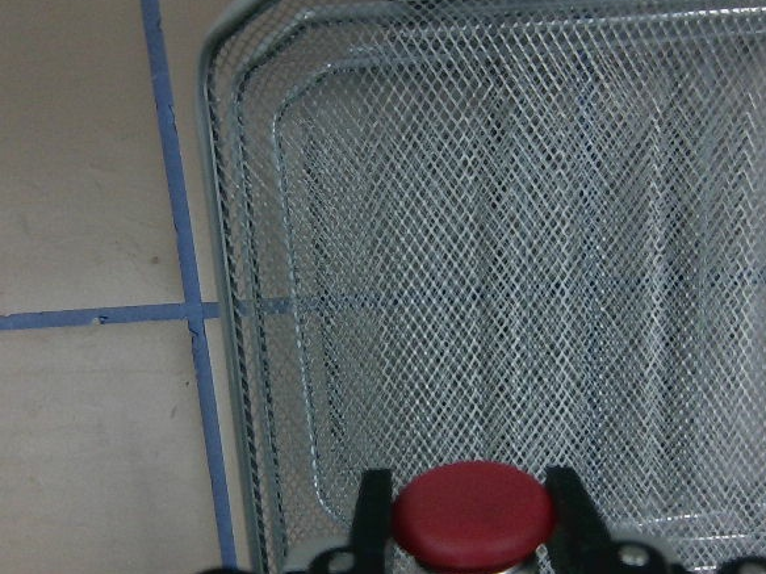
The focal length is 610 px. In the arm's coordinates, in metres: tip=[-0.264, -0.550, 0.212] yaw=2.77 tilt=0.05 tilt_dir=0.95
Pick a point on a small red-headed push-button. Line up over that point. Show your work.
Small red-headed push-button: pixel (472, 516)
Where the gripper would land: (469, 509)
Gap right in the picture ≈ 0.000 m
Gap up in the picture ≈ 0.012 m
Picture right, in the arm's axes = (cos(yaw), sin(yaw)) = (cos(2.77), sin(2.77)) = (-0.932, 0.363)
Picture up, in the arm's axes = (-sin(yaw), cos(yaw)) = (-0.363, -0.932)
Move = gap right × picture right + gap up × picture up = 0.000 × (-0.932, 0.363) + 0.012 × (-0.363, -0.932) = (-0.004, -0.011) m
Target = tip + move = (-0.264, -0.550) + (-0.004, -0.011) = (-0.268, -0.561) m
Length of the move = √((-0.004)² + (-0.011)²) = 0.012 m
Lined up already (within 0.02 m)? 0.012 < 0.02, so yes
